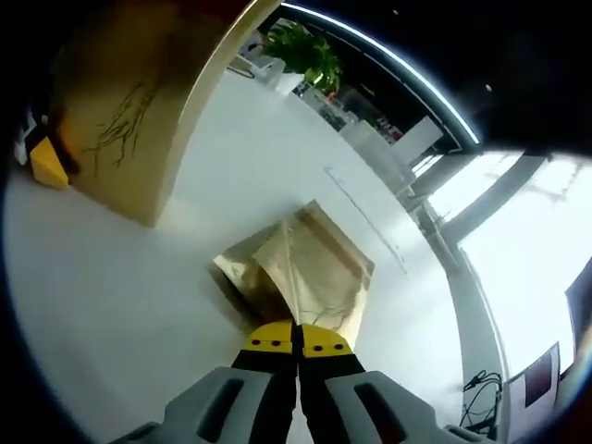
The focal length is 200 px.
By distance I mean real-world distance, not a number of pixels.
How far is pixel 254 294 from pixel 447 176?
13.950 feet

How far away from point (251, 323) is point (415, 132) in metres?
5.051

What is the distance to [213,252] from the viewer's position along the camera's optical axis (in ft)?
0.429

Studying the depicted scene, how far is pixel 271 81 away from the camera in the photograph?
613 millimetres

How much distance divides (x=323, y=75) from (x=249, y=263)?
763mm

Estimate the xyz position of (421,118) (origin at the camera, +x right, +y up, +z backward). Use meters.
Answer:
(2.766, 2.586, -3.560)

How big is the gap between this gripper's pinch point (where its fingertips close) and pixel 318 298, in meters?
0.025

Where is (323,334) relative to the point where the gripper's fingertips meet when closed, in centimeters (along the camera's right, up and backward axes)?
(-0.2, 0.2, 4.0)

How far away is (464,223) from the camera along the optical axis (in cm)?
170.3

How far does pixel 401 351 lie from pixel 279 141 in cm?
39.6

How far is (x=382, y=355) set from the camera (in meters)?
0.178

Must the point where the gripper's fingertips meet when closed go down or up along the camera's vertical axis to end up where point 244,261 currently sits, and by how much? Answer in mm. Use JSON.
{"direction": "up", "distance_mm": 32}

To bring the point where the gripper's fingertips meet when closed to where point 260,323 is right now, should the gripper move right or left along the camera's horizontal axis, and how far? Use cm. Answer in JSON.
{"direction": "left", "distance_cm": 4.2}

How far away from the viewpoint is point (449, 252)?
1268 mm

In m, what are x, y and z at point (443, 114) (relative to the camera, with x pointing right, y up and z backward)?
(2.846, 2.329, -2.791)

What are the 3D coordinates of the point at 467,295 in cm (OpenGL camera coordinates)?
(123.8, -52.0, -104.9)

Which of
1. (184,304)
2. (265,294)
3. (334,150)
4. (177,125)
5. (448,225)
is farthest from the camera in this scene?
(448,225)

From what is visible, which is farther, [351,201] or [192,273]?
[351,201]

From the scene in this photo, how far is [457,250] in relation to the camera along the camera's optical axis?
4.931 feet

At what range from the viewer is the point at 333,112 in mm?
3005

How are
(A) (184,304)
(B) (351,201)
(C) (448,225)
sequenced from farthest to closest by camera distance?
(C) (448,225) > (B) (351,201) > (A) (184,304)

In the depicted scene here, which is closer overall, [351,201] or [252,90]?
[351,201]

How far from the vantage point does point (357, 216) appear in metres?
0.362

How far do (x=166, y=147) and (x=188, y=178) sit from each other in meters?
0.095

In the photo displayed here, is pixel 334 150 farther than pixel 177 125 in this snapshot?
Yes

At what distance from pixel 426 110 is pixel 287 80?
433.7cm

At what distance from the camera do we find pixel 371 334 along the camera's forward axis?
0.189 metres
